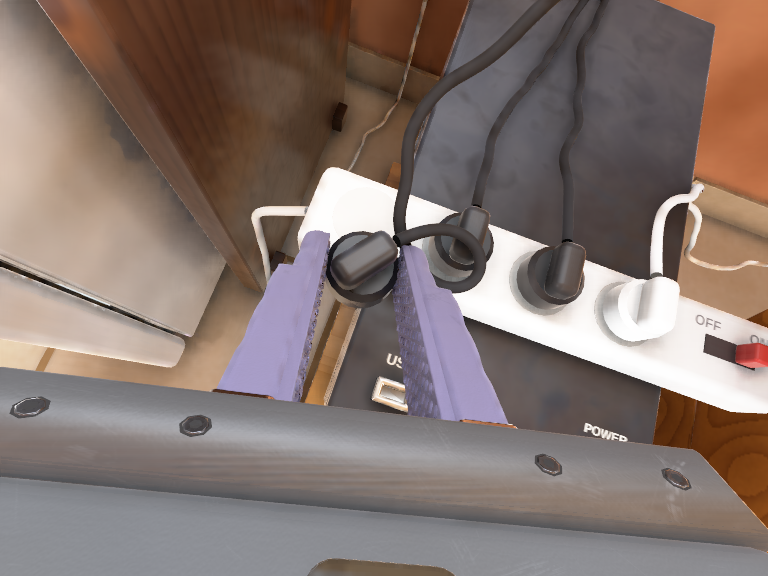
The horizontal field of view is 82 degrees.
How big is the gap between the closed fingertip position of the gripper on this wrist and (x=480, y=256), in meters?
0.058

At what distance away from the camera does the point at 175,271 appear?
0.528 meters

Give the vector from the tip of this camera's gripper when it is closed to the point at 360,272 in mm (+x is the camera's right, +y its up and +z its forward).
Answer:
(1, -6, -26)

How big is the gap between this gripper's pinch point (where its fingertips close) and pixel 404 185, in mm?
41

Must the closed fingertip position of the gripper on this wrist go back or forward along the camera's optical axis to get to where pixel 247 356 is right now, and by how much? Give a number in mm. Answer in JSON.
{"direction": "back", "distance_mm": 103}

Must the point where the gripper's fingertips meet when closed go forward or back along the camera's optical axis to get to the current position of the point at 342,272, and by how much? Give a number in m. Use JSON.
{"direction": "back", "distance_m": 0.027}

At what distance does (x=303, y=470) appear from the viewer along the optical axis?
0.212 feet

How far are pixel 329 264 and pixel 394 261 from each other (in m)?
0.029

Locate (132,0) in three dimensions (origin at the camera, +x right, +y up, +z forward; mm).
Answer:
(-119, 136, 208)

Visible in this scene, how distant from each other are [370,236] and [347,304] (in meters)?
0.037

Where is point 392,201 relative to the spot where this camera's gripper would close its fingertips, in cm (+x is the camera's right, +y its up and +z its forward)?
(1.5, 3.9, 5.2)

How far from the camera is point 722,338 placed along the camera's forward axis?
0.270m

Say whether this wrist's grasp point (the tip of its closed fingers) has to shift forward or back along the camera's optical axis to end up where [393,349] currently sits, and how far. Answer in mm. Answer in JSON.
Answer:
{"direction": "forward", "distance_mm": 69}

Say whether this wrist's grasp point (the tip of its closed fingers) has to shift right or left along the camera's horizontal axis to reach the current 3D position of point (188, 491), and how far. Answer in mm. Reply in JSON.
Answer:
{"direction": "left", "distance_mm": 16}

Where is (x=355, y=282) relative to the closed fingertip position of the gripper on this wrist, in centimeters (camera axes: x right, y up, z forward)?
(-0.2, -1.0, -2.5)

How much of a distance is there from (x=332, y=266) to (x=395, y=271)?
0.103 feet

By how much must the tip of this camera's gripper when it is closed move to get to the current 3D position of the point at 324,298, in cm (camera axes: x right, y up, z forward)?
(-9.0, -3.0, 53.4)

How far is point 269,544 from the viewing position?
0.053m

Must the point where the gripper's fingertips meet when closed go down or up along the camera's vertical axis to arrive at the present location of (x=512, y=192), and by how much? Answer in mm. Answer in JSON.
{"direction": "up", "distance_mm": 56}

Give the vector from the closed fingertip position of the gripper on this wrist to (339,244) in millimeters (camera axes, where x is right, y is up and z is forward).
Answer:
(-10, 7, -10)
